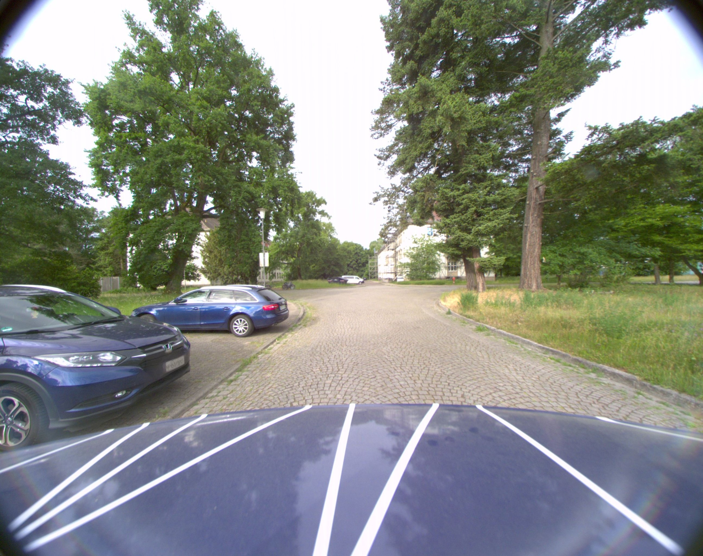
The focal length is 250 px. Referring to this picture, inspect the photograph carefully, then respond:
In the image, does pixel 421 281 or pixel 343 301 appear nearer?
pixel 343 301

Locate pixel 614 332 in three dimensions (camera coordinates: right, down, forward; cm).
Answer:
(513, 101, 484)

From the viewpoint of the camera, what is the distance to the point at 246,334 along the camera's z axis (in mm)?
6814

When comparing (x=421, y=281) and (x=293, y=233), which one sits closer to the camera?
(x=421, y=281)

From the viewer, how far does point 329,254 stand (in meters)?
74.2

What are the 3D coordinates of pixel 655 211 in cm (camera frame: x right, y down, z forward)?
(2033, -463, 1657)

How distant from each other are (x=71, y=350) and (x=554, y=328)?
8.65m

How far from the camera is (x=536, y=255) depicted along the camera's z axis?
1351cm

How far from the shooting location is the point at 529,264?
1366 centimetres

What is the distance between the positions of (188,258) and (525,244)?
2575 cm

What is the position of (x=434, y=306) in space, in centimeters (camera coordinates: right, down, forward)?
(455, 144, 1375)

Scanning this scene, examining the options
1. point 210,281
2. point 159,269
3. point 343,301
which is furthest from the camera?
point 210,281

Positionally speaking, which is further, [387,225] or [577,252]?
[387,225]

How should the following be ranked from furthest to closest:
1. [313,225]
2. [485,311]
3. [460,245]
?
[313,225] > [460,245] > [485,311]

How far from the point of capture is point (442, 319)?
9589 millimetres

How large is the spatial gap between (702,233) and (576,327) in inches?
997

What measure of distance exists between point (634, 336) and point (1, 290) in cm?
3353

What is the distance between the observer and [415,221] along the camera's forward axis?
50.6 ft

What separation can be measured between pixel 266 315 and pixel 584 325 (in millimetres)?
8022

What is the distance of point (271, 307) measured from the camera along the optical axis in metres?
7.07

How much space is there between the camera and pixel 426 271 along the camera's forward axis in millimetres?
42467

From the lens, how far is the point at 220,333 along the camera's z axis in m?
6.89

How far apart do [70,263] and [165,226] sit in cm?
728
